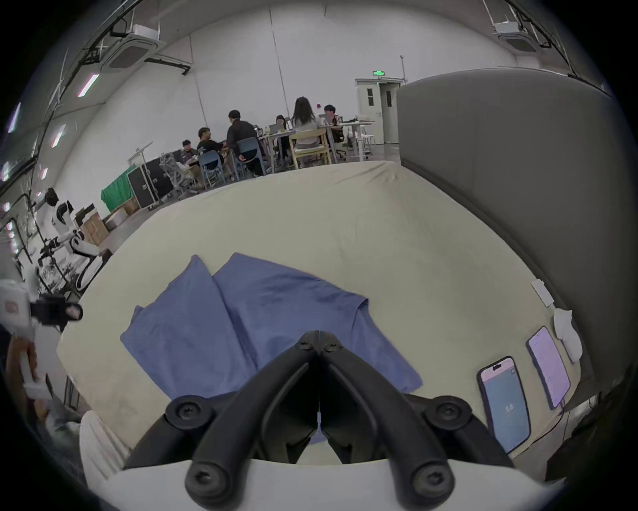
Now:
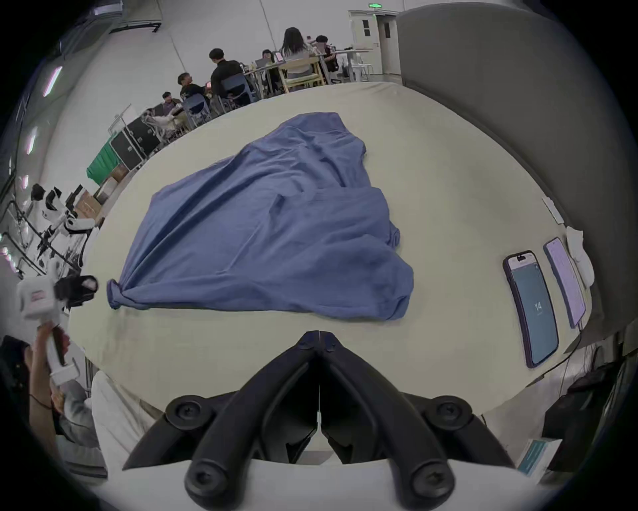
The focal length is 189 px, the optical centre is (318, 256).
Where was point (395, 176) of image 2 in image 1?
[383, 289]
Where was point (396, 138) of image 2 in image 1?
[389, 240]
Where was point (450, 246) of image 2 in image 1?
[425, 364]
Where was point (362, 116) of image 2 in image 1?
[360, 210]
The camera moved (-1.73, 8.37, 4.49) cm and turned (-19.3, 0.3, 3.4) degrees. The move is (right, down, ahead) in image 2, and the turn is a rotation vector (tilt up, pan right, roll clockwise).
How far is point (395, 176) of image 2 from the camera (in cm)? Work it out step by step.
Same point in image 1: (383, 289)
Lens distortion: too large to triangulate
Depth by eye: about 31.0 cm
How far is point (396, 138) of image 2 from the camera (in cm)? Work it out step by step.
Same point in image 1: (389, 240)
Lens distortion: too large to triangulate
Depth by eye: about 38.0 cm
